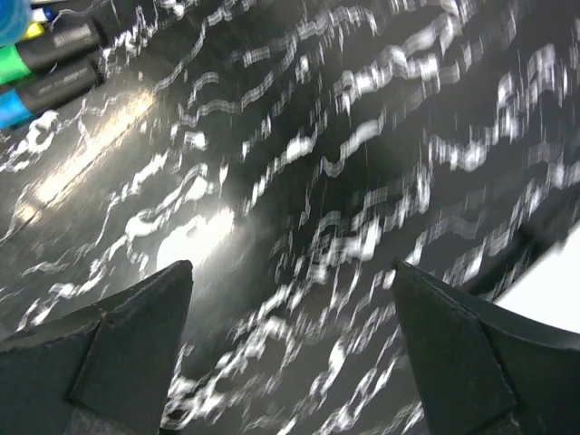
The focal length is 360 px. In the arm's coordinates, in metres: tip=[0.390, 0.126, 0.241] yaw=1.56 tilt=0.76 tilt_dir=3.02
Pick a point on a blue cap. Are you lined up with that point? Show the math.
Blue cap: at (13, 111)
Spot straight below the gripper: (270, 215)
Error right in the picture ≈ -0.239 m
Error up in the picture ≈ 0.103 m
Picture right, in the arm's axes = (cos(yaw), sin(yaw)) = (cos(1.56), sin(1.56)) = (0.011, 1.000)
Picture up, in the arm's axes = (-sin(yaw), cos(yaw)) = (-1.000, 0.011)
Move = error right * picture right + error up * picture up = -0.239 * (0.011, 1.000) + 0.103 * (-1.000, 0.011) = (-0.106, -0.238) m
Target = tip + move = (0.390, 0.126) + (-0.106, -0.238) = (0.284, -0.112) m
Length of the move = sqrt((-0.106)^2 + (-0.238)^2) = 0.261 m
Lined up (within 0.02 m)? 0.261 >= 0.02, so no
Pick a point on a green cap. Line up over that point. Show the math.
Green cap: at (14, 65)
Spot straight below the gripper: (270, 215)
Error right in the picture ≈ -0.232 m
Error up in the picture ≈ 0.144 m
Picture right, in the arm's axes = (cos(yaw), sin(yaw)) = (cos(1.56), sin(1.56)) = (0.011, 1.000)
Picture up, in the arm's axes = (-sin(yaw), cos(yaw)) = (-1.000, 0.011)
Move = error right * picture right + error up * picture up = -0.232 * (0.011, 1.000) + 0.144 * (-1.000, 0.011) = (-0.147, -0.230) m
Target = tip + move = (0.390, 0.126) + (-0.147, -0.230) = (0.243, -0.104) m
Length of the move = sqrt((-0.147)^2 + (-0.230)^2) = 0.273 m
Lined up before the move (within 0.02 m)? 0.273 >= 0.02, so no
